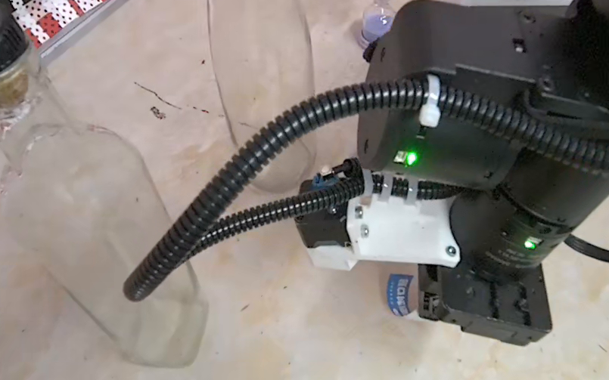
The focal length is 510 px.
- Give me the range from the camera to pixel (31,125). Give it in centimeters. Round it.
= 21
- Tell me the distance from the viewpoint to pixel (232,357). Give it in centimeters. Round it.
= 39
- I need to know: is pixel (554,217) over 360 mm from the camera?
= No
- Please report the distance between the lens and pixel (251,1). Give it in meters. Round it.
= 0.33
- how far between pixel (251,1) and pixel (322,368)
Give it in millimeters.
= 245
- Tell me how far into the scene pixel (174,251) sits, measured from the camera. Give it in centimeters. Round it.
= 18
